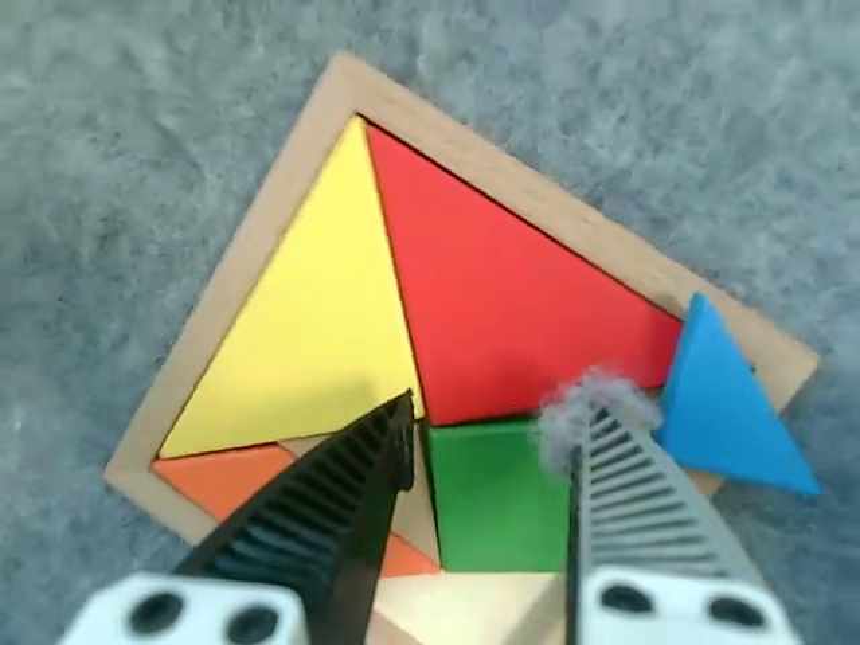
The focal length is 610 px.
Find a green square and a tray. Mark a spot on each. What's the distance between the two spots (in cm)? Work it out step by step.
Green square: pixel (491, 496), depth ≈ 14.0 cm
Tray: pixel (265, 235), depth ≈ 14.2 cm
Difference in the image plane ≈ 8.0 cm
Depth difference = 14.2 - 14.0 = 0.2 cm
Straight-line distance = √(difference in the image plane² + depth difference²) = √(8.0² + 0.2²) = 8.0 cm
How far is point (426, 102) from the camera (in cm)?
13.2
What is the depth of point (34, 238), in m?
0.161
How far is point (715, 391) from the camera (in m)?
0.121
